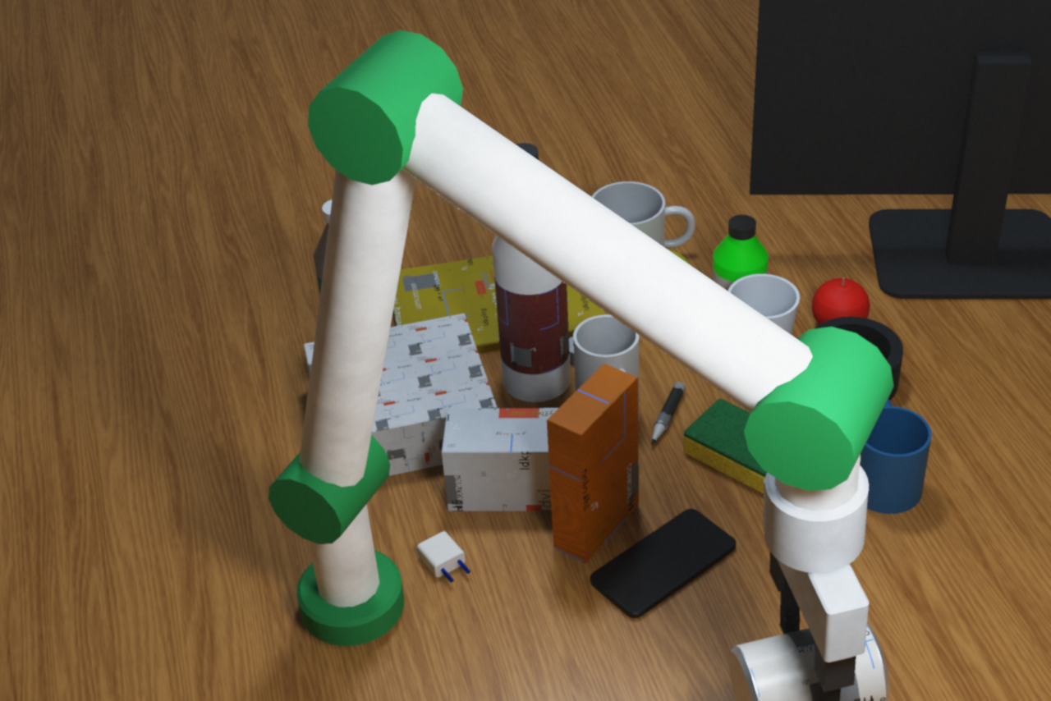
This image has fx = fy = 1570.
the bottle near column 530, row 323 depth: 5.4 feet
depth to the phone near column 662, row 562: 5.0 feet
distance from camera to the spot at column 26, row 590: 5.1 feet
depth reading for the mug near column 893, row 470: 5.0 feet
the plug near column 442, row 555 depth value: 5.0 feet
the spot at column 582, row 520 camera depth: 4.9 feet
